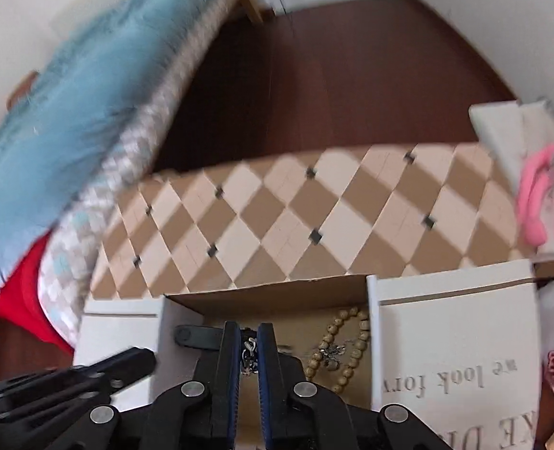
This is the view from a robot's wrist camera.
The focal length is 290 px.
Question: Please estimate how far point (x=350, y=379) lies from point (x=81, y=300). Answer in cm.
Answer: 42.4 centimetres

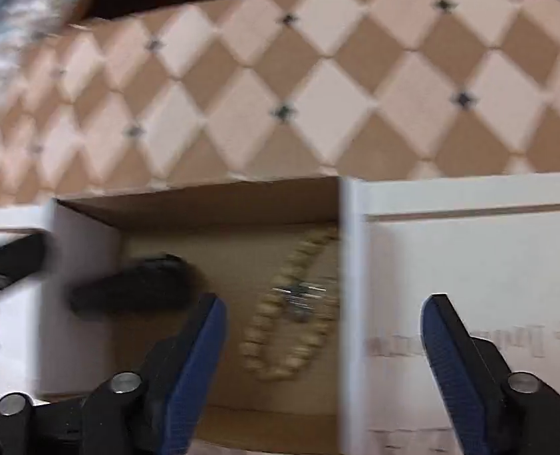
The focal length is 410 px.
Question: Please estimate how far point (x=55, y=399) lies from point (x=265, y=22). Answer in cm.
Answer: 30.4 centimetres

